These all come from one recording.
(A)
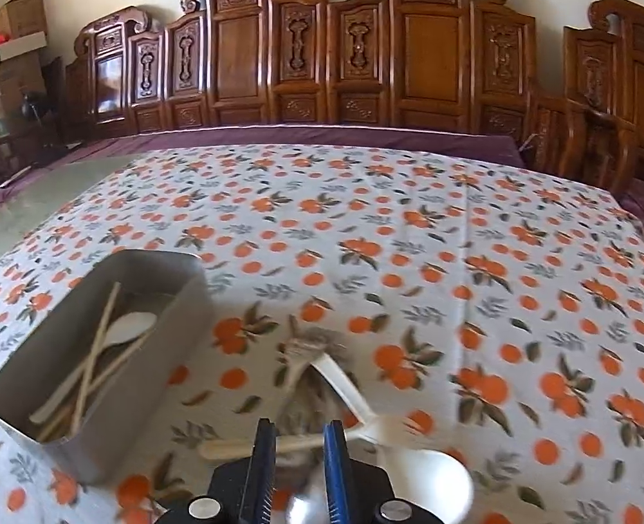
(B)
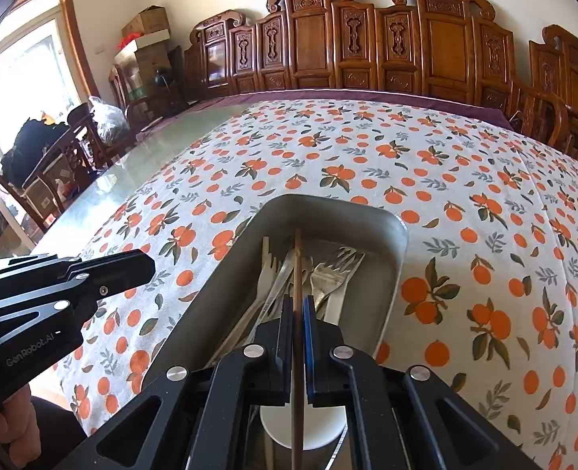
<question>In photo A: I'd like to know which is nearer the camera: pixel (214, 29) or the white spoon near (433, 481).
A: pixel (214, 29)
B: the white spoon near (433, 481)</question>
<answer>B</answer>
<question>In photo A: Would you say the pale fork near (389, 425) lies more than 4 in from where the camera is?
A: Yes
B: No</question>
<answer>A</answer>
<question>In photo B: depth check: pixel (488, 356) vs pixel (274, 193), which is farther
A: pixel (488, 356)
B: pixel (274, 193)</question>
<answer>B</answer>
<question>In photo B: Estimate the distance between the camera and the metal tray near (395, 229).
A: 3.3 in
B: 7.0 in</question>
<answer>B</answer>
